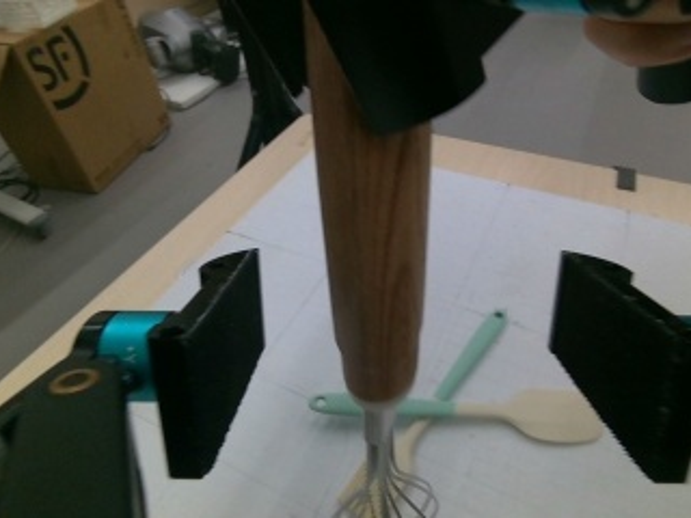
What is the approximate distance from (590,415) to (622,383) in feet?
0.966

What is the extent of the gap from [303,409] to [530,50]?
93.57 inches

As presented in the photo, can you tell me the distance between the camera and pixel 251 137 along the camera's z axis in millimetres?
1444

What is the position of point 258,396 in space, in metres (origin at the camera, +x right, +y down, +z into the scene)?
(-0.068, 0.107, 0.368)

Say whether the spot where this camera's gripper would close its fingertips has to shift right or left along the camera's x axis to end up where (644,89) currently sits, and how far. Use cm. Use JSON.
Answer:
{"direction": "right", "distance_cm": 8.4}

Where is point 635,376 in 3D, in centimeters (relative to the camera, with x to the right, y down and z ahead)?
(4.9, 2.0, 7.6)

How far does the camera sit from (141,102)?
5.966ft

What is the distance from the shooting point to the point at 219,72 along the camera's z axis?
7.233 feet

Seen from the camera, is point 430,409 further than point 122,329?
Yes

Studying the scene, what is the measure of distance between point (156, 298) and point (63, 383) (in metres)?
0.409

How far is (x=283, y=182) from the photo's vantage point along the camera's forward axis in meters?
0.568

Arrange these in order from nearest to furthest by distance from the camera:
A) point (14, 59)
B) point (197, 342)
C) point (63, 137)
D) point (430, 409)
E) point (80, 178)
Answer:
point (197, 342) → point (430, 409) → point (14, 59) → point (63, 137) → point (80, 178)

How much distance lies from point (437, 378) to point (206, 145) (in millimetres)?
1724

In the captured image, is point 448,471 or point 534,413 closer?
point 448,471

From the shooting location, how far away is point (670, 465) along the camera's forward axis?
0.072 meters

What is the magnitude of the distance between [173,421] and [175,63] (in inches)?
97.54

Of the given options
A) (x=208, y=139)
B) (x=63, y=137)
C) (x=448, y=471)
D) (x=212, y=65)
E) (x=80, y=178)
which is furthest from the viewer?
(x=212, y=65)

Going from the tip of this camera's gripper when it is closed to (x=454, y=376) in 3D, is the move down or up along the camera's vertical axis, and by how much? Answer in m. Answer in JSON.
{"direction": "down", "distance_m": 0.083}

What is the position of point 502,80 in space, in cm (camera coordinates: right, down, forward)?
(68.7, -78.1, 202.2)

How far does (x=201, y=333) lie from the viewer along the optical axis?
78mm

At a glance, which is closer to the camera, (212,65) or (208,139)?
(208,139)

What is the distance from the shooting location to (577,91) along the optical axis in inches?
75.02

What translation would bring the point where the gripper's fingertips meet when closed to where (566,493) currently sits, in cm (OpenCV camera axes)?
(12.9, 14.4, 18.3)

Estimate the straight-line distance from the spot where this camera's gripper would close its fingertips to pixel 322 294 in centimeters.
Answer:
32.5

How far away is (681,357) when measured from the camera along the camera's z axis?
0.067m

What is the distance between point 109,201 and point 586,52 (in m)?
2.179

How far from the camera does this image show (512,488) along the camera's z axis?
30.1 centimetres
